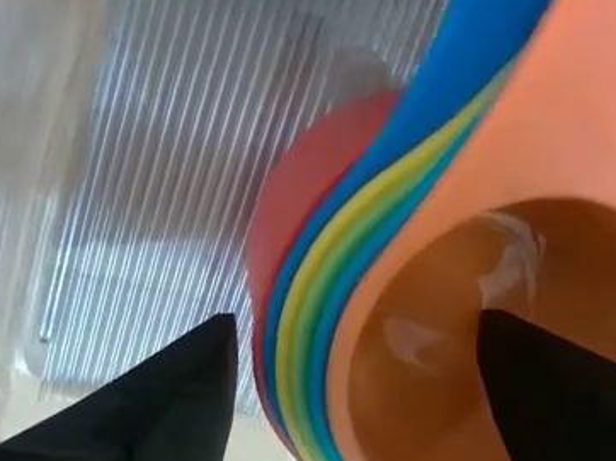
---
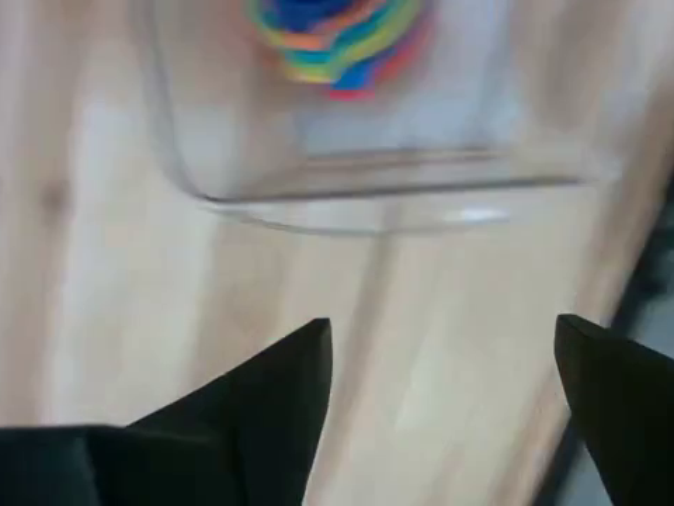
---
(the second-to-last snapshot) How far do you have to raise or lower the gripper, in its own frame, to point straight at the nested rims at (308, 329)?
1.5 cm up

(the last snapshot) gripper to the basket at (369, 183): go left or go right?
left

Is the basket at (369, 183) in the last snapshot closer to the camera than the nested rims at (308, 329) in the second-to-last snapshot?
no

